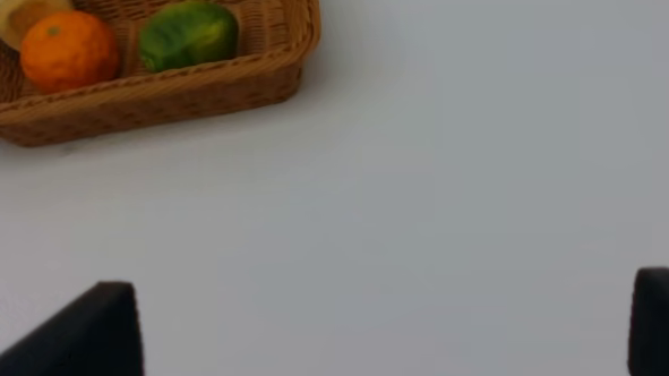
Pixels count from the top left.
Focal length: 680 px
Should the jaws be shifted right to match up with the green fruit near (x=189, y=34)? No.
